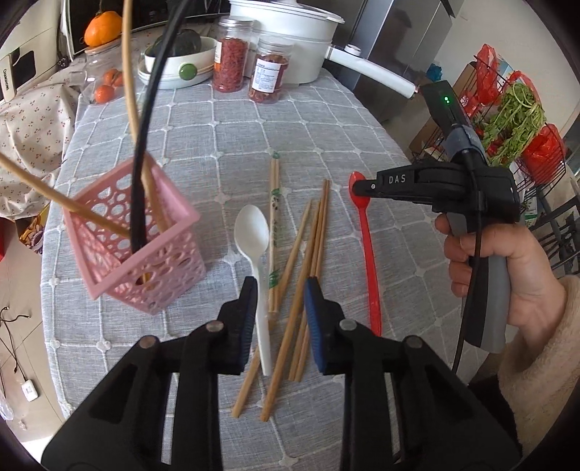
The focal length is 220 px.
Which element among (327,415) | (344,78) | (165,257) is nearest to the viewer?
(165,257)

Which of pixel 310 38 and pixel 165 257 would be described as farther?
pixel 310 38

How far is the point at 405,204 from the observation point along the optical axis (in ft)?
0.977

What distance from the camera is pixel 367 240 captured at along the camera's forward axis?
9.21 inches

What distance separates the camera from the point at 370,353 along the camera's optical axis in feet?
0.206

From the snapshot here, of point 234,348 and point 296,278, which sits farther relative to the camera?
point 296,278

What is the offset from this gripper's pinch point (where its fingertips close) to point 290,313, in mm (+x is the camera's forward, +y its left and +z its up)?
(60, -9, -42)

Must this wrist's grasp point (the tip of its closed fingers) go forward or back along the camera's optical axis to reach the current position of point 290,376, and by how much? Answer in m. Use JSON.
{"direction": "forward", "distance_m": 0.032}

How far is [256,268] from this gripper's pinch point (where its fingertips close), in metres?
0.081

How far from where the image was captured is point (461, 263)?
0.129 metres

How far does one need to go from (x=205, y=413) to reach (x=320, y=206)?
0.789 feet

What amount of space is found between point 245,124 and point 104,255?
263 mm

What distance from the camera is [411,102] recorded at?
143.9cm

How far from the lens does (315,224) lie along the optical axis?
0.244m

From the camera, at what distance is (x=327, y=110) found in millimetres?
376

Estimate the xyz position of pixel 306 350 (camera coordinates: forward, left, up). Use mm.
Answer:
(177, -23, -109)

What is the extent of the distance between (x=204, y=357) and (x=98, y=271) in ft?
0.300

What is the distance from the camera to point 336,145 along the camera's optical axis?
0.327 m

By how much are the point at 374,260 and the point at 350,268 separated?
0.117ft

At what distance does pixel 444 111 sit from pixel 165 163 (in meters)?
0.297

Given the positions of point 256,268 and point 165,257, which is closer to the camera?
point 165,257

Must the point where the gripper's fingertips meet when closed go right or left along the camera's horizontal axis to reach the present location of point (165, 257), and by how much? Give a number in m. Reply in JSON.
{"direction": "left", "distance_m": 0.069}

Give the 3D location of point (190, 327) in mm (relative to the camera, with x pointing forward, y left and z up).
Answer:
(170, 78, -87)

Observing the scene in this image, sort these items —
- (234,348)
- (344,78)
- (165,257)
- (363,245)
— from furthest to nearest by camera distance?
(344,78) → (363,245) → (165,257) → (234,348)

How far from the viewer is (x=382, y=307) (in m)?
0.212

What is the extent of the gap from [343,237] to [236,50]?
33.8cm

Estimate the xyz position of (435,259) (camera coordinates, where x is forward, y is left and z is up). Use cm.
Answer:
(25.5, -21.8, -4.4)
